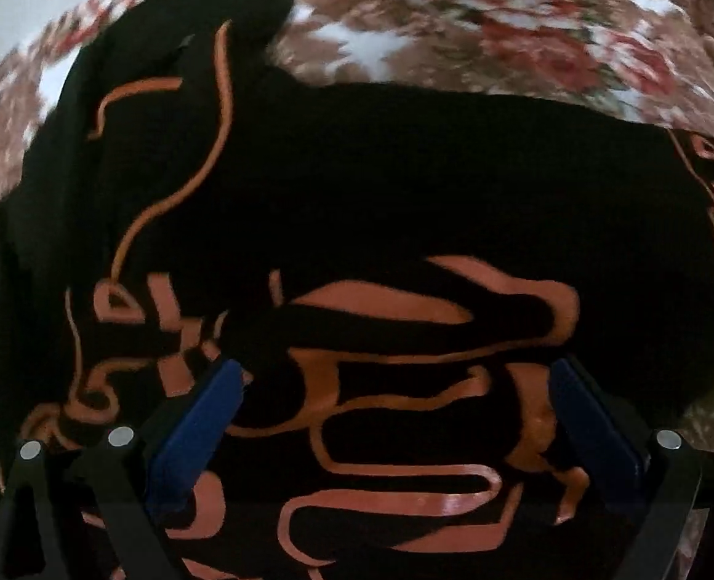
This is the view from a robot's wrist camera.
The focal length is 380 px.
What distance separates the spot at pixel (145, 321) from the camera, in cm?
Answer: 18.8
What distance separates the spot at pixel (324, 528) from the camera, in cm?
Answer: 12.8
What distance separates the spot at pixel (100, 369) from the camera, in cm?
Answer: 18.1
